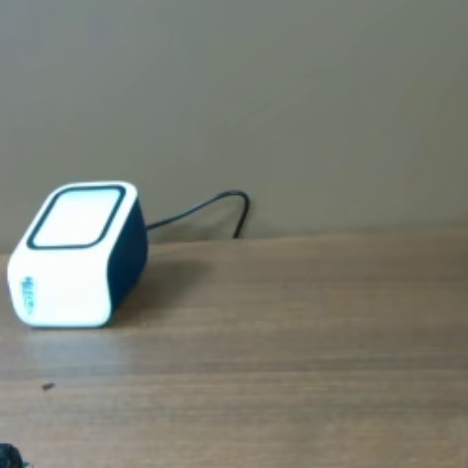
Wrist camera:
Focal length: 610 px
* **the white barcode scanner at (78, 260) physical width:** 10.9 cm
